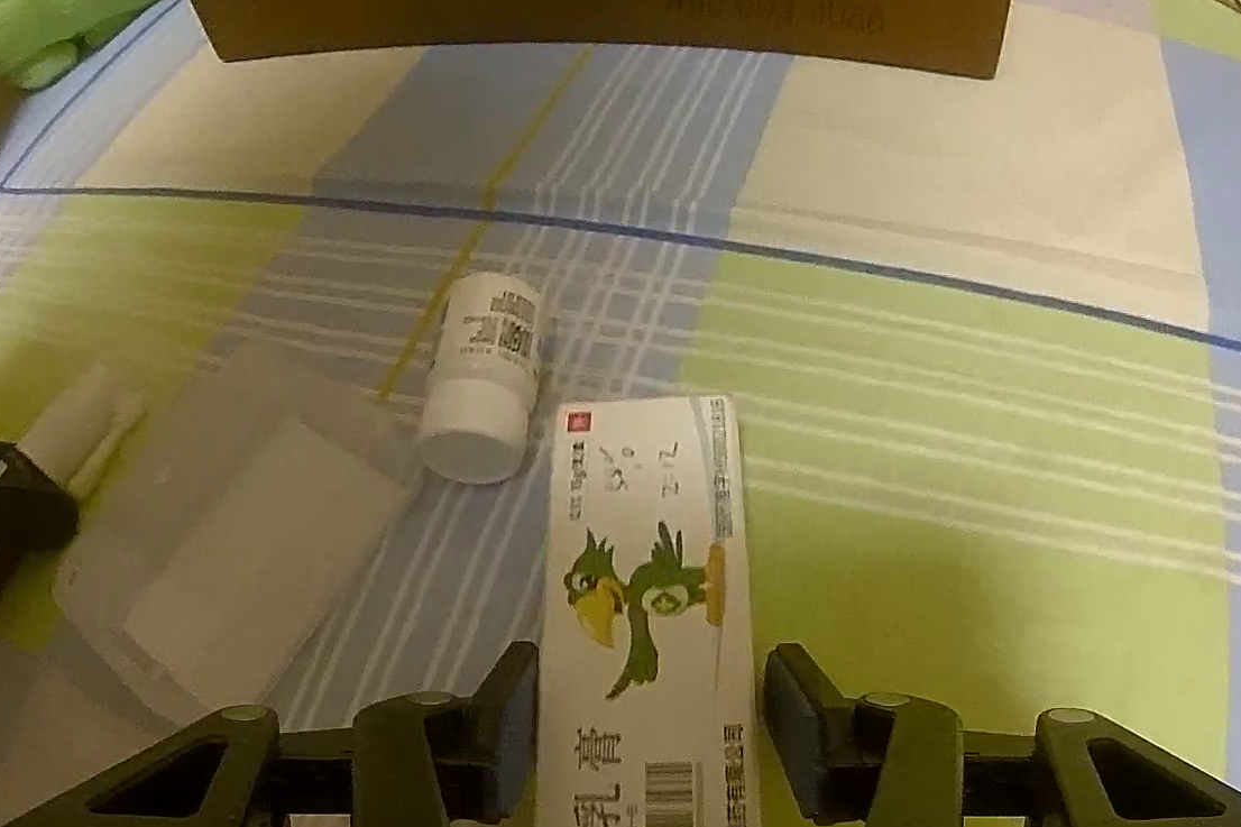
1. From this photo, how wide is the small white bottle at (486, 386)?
2.6 cm
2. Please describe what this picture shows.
The picture shows a black two-jawed gripper around a white box printed with a green cartoon bird, with a small white bottle, a translucent item and other objects nearby on patterned fabric.
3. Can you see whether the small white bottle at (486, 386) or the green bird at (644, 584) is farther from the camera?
the small white bottle
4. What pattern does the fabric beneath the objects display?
The fabric displays a plaid pattern of coloured blocks crossed by thin lines.
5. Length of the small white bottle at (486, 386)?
5.3 cm
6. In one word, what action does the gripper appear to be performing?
Grasping
